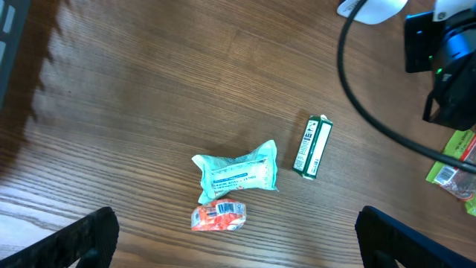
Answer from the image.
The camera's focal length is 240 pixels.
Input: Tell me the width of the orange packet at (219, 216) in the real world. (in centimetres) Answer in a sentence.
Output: To fit around the orange packet at (219, 216), the fingers should spread 4.1 cm.
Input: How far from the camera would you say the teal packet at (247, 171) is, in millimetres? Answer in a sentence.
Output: The estimated depth of the teal packet at (247, 171) from the camera is 336 mm.
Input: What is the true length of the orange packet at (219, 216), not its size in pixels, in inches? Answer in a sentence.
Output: The longest side of the orange packet at (219, 216) is approximately 2.9 in.
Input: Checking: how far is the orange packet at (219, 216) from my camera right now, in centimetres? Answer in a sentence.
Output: Relative to the camera, the orange packet at (219, 216) sits at a depth of 32.9 cm.
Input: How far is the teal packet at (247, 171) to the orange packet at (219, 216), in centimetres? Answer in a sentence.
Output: The actual distance between the teal packet at (247, 171) and the orange packet at (219, 216) is close to 7.2 cm.
